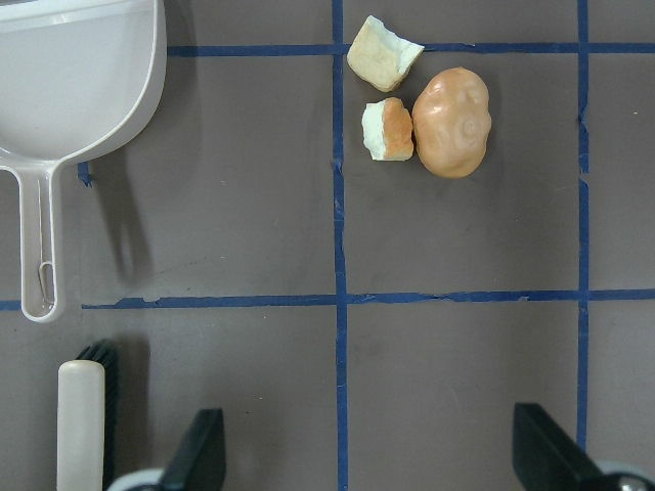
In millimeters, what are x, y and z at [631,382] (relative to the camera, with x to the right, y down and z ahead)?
(299, 135, 469)

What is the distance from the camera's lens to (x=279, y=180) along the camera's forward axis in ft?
1.497

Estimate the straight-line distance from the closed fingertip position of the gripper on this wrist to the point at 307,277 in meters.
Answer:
0.303

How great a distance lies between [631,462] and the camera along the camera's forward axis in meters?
0.472

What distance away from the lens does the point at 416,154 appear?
457 mm

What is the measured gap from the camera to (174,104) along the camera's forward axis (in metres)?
0.452

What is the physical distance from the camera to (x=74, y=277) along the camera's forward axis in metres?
0.458

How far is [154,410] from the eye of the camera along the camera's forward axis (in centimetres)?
46.4

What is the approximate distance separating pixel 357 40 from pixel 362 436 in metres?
0.373

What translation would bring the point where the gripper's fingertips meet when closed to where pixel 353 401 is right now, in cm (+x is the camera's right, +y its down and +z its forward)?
(1.2, 9.5, 30.6)

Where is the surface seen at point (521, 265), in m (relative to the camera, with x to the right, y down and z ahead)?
(0.186, 0.019, 0.463)

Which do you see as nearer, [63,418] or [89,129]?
[63,418]

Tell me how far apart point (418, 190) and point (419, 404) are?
0.209m

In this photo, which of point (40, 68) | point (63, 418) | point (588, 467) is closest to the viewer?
point (588, 467)

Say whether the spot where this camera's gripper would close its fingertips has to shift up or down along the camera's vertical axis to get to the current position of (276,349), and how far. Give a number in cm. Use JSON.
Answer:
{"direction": "down", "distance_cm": 4.3}

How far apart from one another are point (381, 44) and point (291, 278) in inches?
9.05

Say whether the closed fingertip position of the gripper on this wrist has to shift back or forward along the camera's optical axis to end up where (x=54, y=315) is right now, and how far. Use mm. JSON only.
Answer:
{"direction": "forward", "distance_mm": 207}

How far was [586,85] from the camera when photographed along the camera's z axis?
0.457 metres

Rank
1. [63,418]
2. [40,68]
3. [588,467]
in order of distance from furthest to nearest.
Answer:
[40,68] → [63,418] → [588,467]

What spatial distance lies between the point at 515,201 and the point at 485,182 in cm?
3.4

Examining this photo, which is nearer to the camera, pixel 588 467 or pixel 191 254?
pixel 588 467

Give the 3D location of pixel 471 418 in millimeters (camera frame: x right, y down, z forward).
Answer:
(139, 171, 468)

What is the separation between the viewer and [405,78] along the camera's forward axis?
17.90 inches

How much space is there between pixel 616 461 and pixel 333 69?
478mm

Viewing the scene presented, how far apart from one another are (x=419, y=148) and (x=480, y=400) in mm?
252

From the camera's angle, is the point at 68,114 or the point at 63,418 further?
the point at 68,114

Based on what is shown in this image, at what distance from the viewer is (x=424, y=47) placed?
1.484ft
